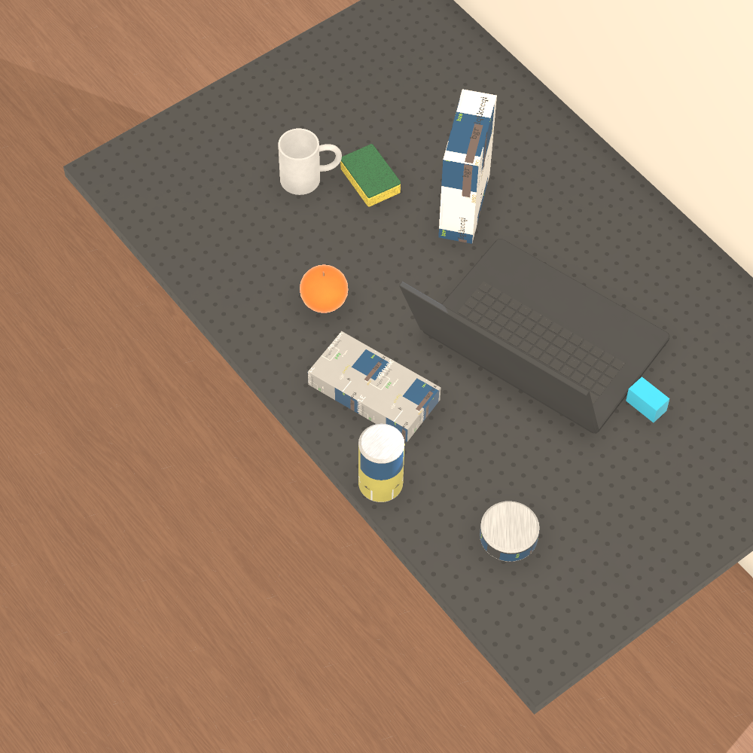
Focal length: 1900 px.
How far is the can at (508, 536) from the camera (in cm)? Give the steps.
Actual size ≈ 9.0 cm
Edge pixels: (504, 560), (514, 501)
Size in pixels = √((514 − 504)² + (560 − 501)²) = 60 px
Distance = focal length × actual size ÷ size in pixels = 1900 × 9.0 ÷ 60 = 285.0 cm
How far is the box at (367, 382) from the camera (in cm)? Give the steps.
Actual size ≈ 18.9 cm
Edge pixels: (321, 355), (426, 416)
Size in pixels = √((426 − 321)² + (416 − 355)²) = 121 px
Distance = focal length × actual size ÷ size in pixels = 1900 × 18.9 ÷ 121 = 296.8 cm
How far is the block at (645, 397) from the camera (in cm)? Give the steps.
Actual size ≈ 6.3 cm
Edge pixels: (631, 386), (664, 412)
Size in pixels = √((664 − 631)² + (412 − 386)²) = 42 px
Distance = focal length × actual size ÷ size in pixels = 1900 × 6.3 ÷ 42 = 285.0 cm
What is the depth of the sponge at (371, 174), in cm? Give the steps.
Actual size ≈ 6.8 cm
Edge pixels: (354, 187), (386, 163)
Size in pixels = √((386 − 354)² + (187 − 163)²) = 40 px
Distance = focal length × actual size ÷ size in pixels = 1900 × 6.8 ÷ 40 = 323.0 cm
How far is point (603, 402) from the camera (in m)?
2.888
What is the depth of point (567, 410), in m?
2.841
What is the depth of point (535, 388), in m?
2.837
